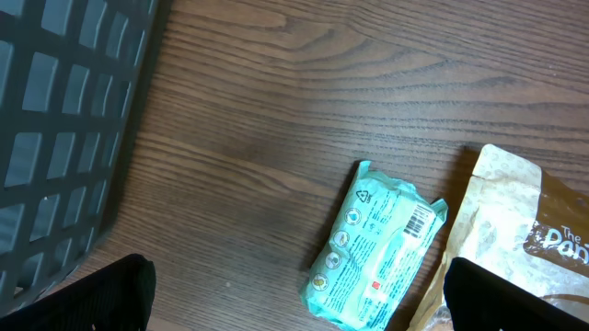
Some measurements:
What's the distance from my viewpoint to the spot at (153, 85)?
25 centimetres

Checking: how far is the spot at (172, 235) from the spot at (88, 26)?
17 centimetres

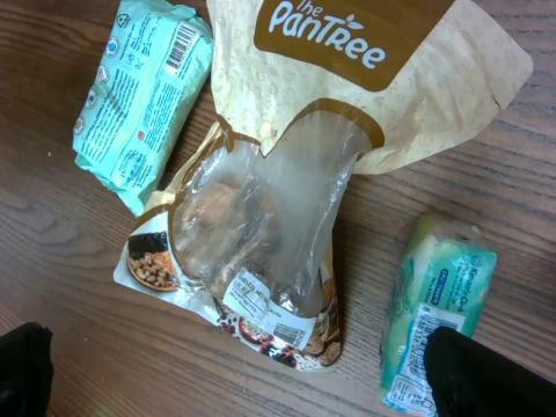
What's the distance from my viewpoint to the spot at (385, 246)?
20 centimetres

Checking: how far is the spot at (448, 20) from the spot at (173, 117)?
15 centimetres

